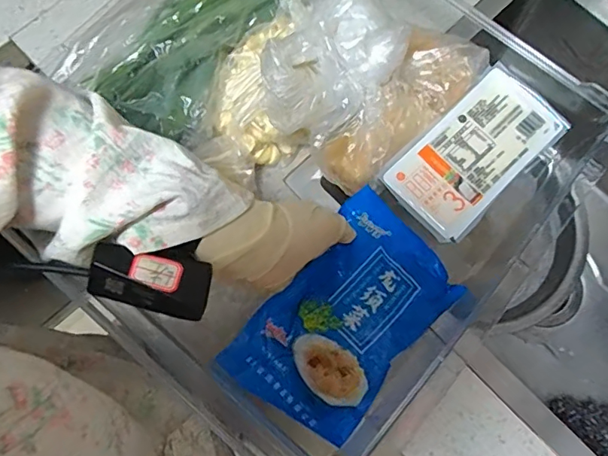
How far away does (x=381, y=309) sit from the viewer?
0.41 metres

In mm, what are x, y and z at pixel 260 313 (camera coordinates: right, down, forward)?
(-34, 68, 391)

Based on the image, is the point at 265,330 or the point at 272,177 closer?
the point at 265,330

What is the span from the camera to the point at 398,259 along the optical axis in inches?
16.92

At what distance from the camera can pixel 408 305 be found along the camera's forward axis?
421mm

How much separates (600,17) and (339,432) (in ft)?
1.75

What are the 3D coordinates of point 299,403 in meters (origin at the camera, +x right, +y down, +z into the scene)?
(-0.004, 0.149, 0.417)

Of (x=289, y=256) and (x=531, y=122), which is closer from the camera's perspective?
(x=289, y=256)

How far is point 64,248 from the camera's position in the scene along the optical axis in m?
0.28

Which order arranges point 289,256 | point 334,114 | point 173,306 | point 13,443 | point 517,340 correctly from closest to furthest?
point 13,443, point 173,306, point 289,256, point 334,114, point 517,340

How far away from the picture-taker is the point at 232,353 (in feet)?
1.26

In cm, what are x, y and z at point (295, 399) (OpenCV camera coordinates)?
(-0.7, 14.5, 41.6)

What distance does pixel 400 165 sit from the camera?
44.3 centimetres

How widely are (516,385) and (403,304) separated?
15.0 cm

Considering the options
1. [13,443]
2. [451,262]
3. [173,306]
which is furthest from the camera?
[451,262]

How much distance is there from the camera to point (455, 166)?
446mm

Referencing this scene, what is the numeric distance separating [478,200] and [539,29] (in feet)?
0.94

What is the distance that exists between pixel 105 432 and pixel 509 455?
0.35 m

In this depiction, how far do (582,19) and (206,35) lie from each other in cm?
43.2

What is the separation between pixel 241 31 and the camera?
0.45 meters

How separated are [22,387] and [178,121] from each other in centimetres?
28.3

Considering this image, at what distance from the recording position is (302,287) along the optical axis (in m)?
0.41
